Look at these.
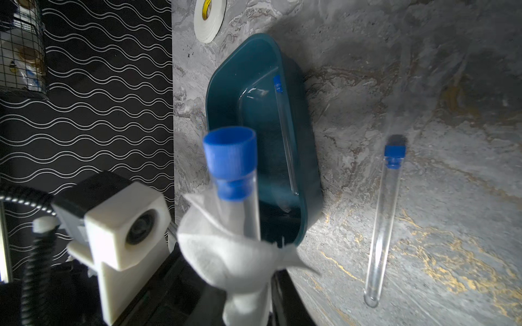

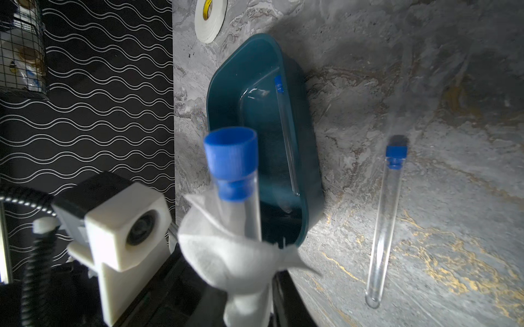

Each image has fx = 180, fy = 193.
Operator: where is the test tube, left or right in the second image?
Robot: right
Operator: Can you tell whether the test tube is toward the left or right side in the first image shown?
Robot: right
